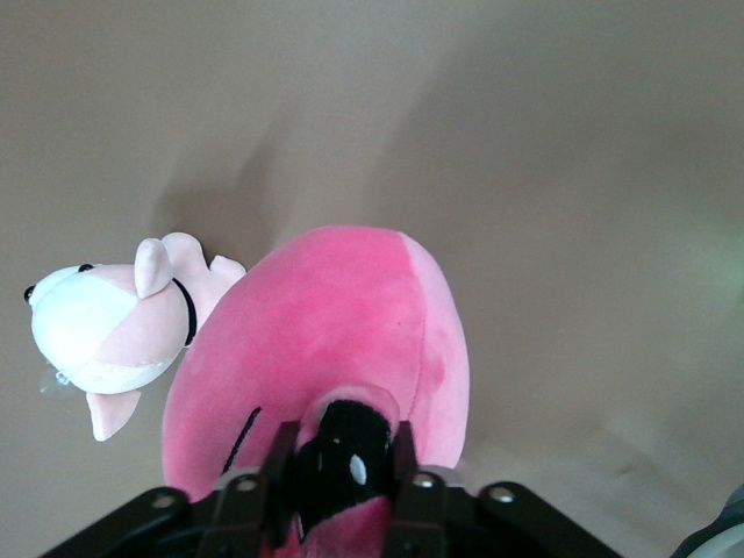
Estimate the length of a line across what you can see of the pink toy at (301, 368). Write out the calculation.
True size ≈ 12.1 cm
Opposite edges: (212, 311), (453, 466)
Size in pixels = √((453 − 212)² + (466 − 311)²) = 287 px
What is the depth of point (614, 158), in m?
0.451
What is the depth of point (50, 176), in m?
0.442
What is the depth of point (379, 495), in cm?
12.5
